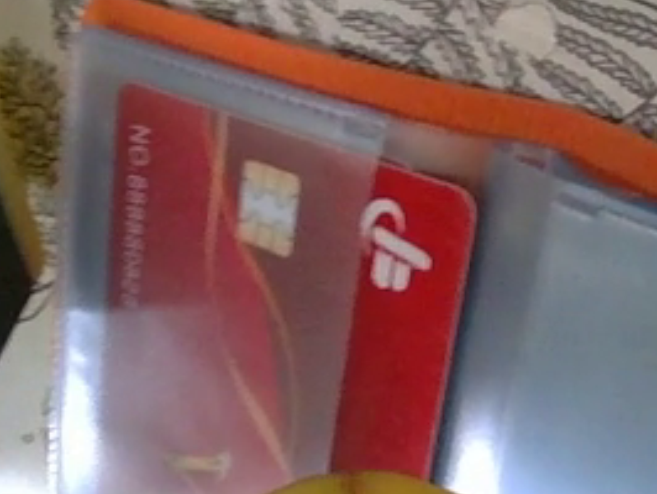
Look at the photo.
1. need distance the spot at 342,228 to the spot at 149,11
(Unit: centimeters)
approx. 4.4 centimetres
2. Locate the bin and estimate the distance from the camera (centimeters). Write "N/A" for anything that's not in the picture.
N/A
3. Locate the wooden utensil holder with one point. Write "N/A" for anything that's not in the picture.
N/A
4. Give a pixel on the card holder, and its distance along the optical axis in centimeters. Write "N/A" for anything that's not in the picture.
537,154, 10.7 centimetres
